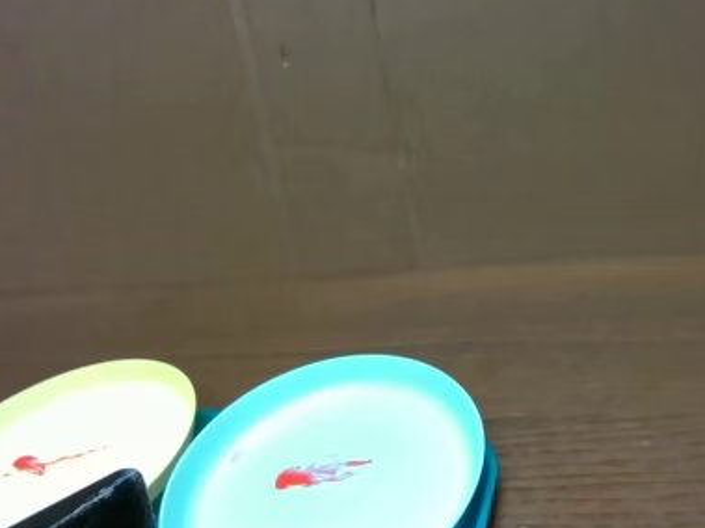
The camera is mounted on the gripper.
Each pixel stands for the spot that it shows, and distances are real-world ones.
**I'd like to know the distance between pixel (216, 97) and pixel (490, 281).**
approx. 33.8 centimeters

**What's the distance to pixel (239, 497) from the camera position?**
approx. 35.6 centimeters

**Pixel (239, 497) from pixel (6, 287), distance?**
approx. 63.1 centimeters

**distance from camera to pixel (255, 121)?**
approx. 64.6 centimeters

